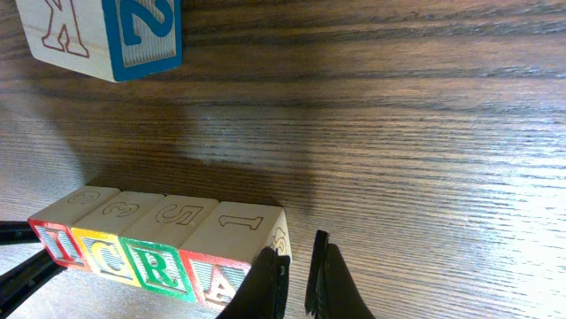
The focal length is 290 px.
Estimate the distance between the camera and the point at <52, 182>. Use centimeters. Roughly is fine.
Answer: 17 cm
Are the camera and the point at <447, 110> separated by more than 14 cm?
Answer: No
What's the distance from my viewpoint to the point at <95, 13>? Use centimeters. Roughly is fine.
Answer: 7 cm
